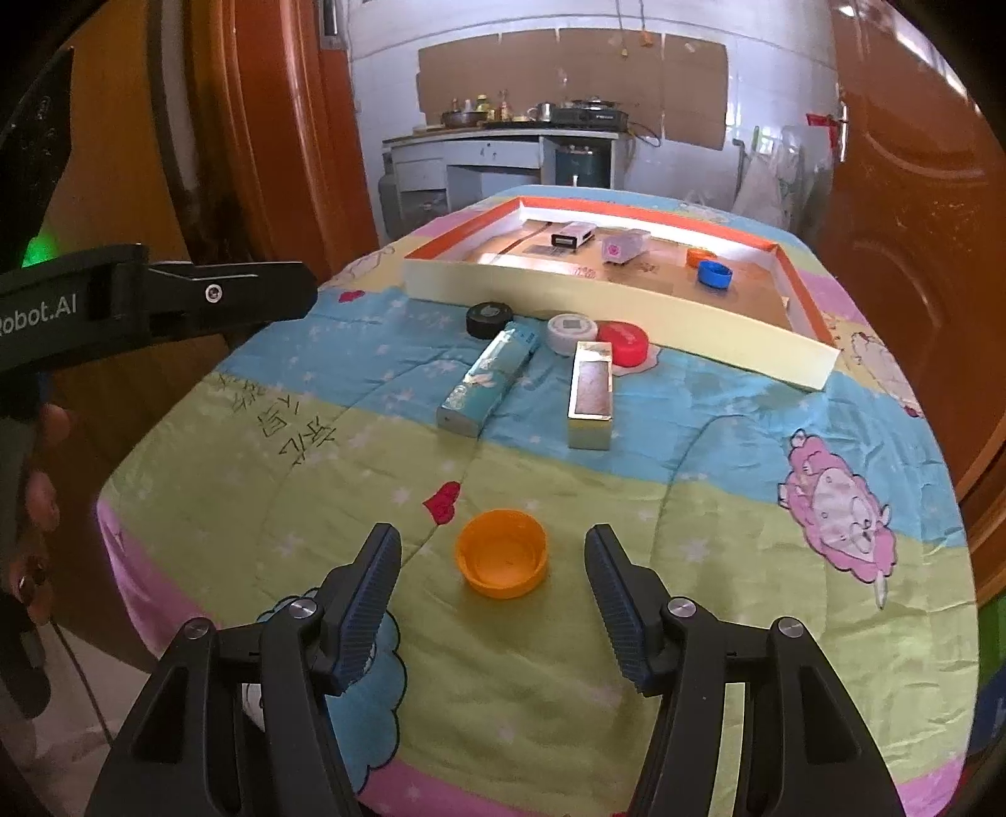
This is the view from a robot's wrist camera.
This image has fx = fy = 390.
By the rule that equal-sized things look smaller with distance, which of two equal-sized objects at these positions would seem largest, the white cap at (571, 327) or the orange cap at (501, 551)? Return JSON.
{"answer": "the orange cap"}
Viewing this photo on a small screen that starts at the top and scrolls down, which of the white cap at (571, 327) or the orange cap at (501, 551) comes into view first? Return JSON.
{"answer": "the white cap"}
